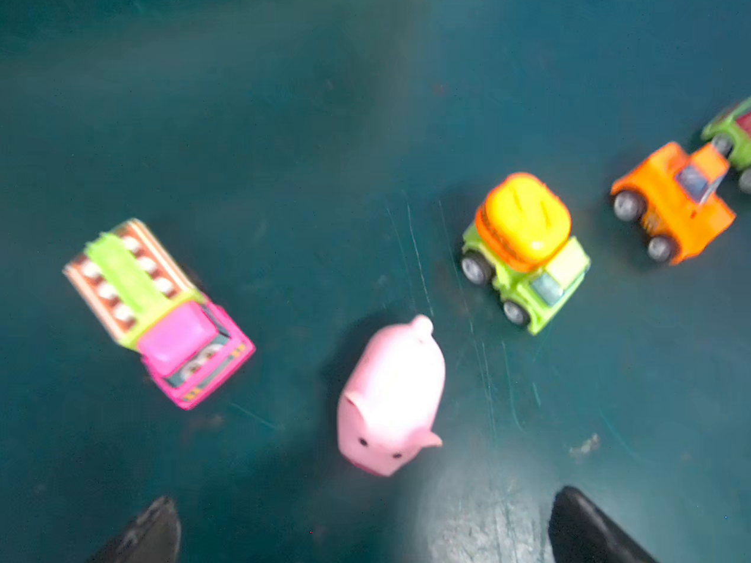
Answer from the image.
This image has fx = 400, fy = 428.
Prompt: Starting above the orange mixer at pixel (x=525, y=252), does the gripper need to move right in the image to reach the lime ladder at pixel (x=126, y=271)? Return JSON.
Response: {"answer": "no"}

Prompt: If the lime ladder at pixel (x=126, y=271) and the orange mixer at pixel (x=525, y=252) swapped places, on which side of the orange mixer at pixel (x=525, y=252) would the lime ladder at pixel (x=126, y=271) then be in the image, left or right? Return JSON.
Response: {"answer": "right"}

